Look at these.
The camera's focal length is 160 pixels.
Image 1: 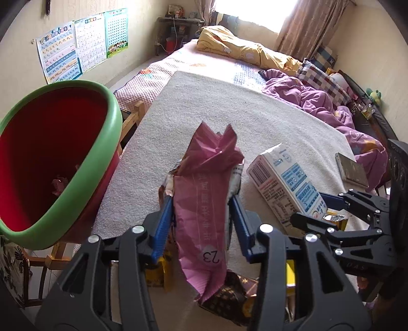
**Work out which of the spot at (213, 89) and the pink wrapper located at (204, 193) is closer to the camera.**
The pink wrapper located at (204, 193).

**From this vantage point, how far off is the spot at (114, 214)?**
Somewhere near 5.2 inches.

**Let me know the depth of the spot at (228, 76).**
Roughly 40.7 inches from the viewpoint.

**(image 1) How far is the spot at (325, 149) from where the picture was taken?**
I'd estimate 10.4 inches.

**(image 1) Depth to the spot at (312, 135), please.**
The depth is 10.9 inches.

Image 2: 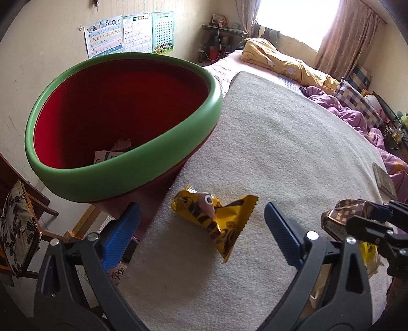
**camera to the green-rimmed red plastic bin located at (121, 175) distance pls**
The camera is 3.2 inches from the green-rimmed red plastic bin located at (121, 175).

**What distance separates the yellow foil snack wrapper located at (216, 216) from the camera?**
I'd estimate 3.8 inches.

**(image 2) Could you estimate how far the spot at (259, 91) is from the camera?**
The camera is 10.6 inches from the spot at (259, 91).

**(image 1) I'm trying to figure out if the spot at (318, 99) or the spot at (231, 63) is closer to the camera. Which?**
The spot at (318, 99) is in front.

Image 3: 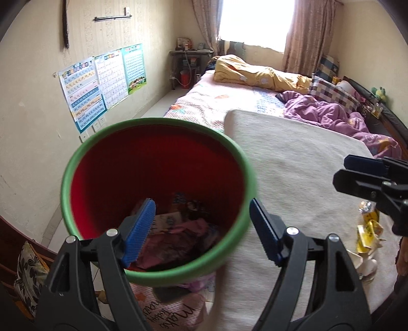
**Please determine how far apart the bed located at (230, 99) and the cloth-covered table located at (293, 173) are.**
Best guess: 42.8 inches.

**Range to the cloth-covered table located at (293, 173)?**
About 9.6 inches from the camera.

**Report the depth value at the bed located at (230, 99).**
It's 47.2 inches away.

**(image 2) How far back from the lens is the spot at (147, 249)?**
Estimated at 4.0 inches.

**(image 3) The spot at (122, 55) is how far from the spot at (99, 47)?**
Looks like 13.5 inches.

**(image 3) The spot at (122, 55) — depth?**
Looks like 46.9 inches.

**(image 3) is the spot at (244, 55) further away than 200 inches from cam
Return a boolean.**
false

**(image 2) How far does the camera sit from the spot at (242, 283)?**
3.7 inches.

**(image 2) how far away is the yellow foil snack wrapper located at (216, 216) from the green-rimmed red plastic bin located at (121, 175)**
Approximately 2.5 inches.

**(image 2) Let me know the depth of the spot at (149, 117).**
The depth is 10.5 inches.

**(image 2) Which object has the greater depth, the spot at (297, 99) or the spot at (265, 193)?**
The spot at (297, 99), by depth.

